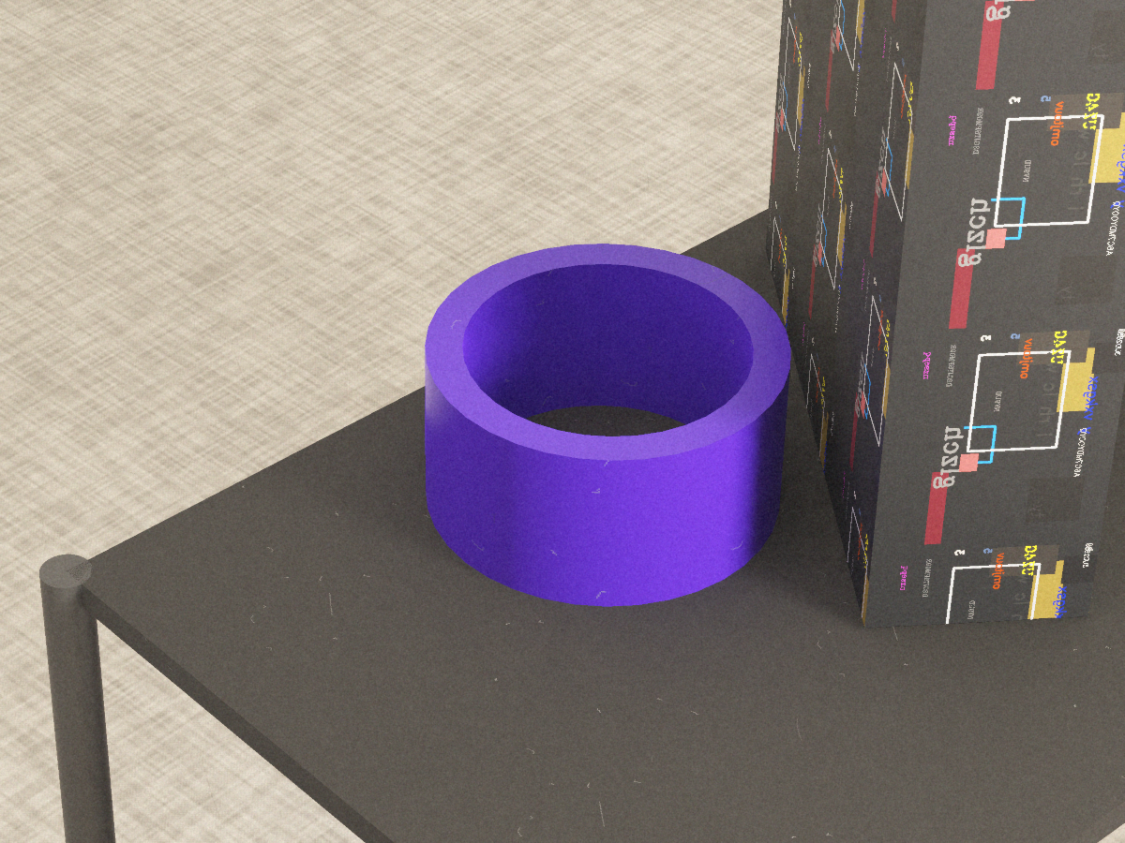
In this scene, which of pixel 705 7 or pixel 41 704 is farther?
pixel 705 7

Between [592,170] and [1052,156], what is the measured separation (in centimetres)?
83.1

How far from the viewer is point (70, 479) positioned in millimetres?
1399

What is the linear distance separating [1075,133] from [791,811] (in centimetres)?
17.6

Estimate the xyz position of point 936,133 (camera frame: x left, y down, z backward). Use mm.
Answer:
(-86, -66, -765)

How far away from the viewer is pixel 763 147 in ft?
5.29

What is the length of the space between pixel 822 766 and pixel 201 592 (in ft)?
0.55

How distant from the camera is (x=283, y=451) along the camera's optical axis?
4.650ft

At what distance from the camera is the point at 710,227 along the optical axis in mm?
1558

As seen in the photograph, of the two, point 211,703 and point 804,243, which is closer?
point 211,703

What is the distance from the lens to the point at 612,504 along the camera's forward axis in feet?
2.76

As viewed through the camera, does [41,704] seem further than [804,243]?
Yes

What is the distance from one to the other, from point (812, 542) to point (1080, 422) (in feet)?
0.30

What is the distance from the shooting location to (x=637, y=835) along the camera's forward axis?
796 mm

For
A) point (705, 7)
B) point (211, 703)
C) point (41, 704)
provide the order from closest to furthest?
point (211, 703), point (41, 704), point (705, 7)

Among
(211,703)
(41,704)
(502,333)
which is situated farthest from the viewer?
(41,704)

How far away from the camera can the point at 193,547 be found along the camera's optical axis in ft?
2.88

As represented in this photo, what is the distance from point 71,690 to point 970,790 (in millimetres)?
242

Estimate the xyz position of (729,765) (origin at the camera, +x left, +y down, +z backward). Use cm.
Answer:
(-4.1, 8.4, -81.5)

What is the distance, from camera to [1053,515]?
839mm

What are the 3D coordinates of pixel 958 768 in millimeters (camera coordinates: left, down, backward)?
(-97, 85, -816)

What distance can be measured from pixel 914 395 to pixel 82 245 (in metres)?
0.79

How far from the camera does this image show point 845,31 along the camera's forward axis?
845mm
